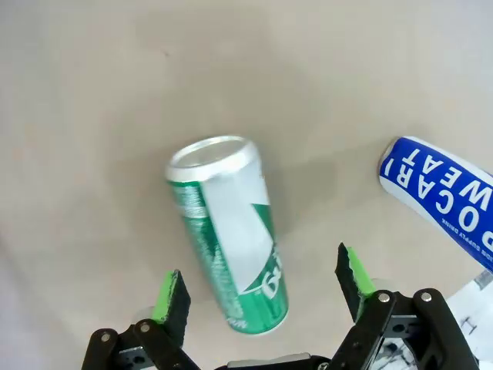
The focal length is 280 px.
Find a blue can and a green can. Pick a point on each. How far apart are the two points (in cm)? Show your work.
Blue can: at (439, 200), depth: about 14.3 cm
Green can: at (232, 232), depth: about 14.1 cm
Difference across the image: about 12.6 cm
Depth difference = 14.3 - 14.1 = 0.2 cm
Distance = sqrt(difference across the image^2 + depth difference^2) = sqrt(12.6^2 + 0.2^2) = 12.6 cm
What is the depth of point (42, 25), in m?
0.115
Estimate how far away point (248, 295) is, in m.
0.160
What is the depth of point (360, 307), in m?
0.103
